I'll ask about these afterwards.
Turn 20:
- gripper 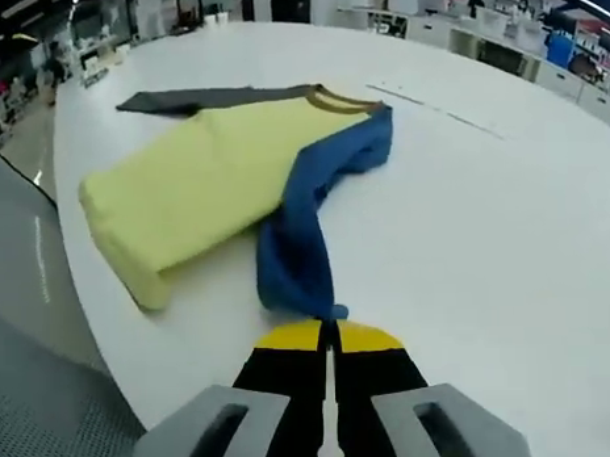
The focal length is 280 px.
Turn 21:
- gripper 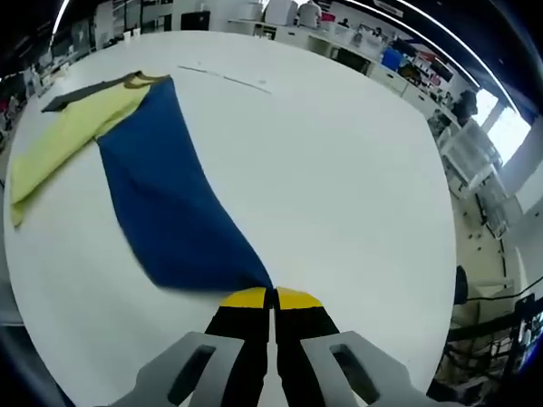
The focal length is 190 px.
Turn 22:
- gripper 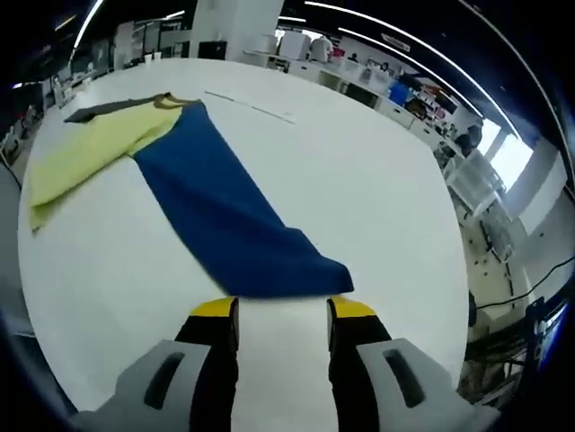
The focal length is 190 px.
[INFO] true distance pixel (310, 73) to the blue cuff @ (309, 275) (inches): 93.6
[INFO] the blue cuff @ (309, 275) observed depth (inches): 6.3
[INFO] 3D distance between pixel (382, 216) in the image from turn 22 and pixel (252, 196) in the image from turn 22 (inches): 7.0
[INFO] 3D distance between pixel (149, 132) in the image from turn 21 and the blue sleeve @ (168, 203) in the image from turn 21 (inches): 4.9
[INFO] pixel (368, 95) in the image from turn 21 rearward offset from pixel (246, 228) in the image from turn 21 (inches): 11.3
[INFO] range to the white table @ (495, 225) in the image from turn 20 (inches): 9.6
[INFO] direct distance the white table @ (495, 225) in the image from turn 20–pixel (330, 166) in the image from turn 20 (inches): 7.4
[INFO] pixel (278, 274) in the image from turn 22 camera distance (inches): 6.1
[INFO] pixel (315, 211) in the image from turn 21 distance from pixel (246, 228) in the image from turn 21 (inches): 2.9
